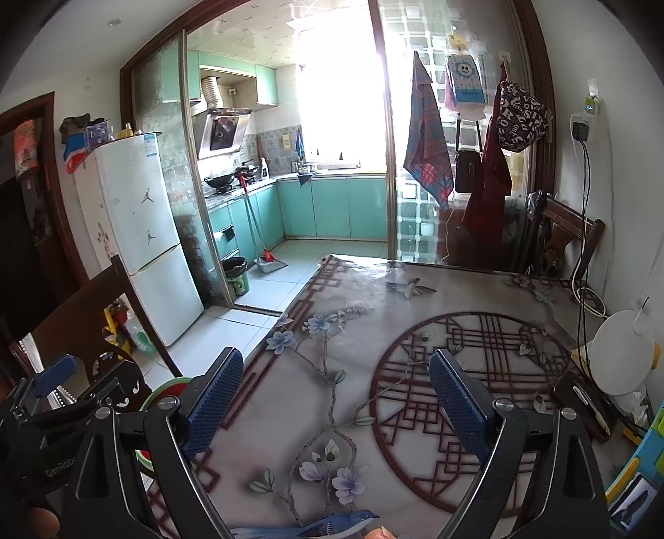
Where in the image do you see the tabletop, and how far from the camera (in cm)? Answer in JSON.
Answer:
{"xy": [332, 331], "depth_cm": 50.4}

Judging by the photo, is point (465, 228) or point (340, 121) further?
point (340, 121)

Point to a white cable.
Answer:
[589, 299]

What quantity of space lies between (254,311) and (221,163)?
5.853 feet

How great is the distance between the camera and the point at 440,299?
0.563 meters

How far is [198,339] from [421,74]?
2.002 metres

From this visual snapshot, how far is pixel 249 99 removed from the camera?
2.364 m

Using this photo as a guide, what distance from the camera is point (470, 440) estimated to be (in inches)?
2.74

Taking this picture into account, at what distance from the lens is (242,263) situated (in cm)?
204.9

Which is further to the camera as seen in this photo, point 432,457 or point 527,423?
point 432,457

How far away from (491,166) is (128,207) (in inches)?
73.26

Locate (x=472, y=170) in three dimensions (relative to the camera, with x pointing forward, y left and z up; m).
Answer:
(0.870, -0.576, 0.451)

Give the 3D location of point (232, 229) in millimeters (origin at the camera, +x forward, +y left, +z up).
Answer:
(2136, 897, 450)

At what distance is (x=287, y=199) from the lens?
9.153 feet

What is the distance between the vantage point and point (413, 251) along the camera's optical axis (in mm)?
1258

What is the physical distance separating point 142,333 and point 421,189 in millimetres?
1939

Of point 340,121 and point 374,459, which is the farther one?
point 340,121

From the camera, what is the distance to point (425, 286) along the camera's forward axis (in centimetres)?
61.3

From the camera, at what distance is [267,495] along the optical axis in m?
0.231

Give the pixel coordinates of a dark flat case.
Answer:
(585,408)
